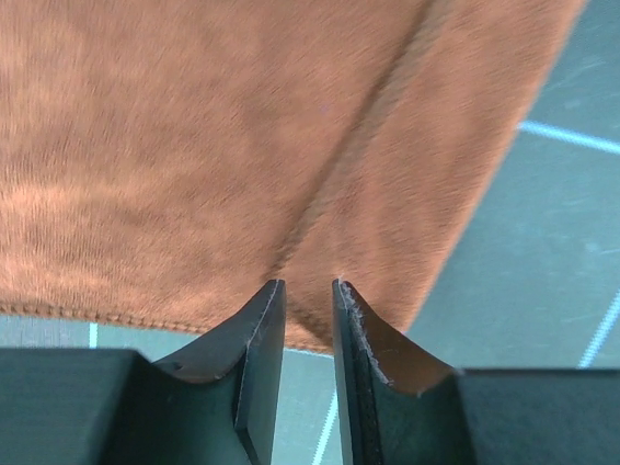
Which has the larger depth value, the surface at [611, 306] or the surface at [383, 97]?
That would be the surface at [611, 306].
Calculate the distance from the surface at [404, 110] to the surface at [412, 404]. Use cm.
approx 12 cm
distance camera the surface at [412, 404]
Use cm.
That's 4 cm.
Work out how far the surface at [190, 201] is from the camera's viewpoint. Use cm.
I'd estimate 16 cm.
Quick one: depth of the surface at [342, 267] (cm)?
Estimated at 17 cm.
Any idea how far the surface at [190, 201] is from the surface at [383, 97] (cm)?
Somewhere around 8 cm.
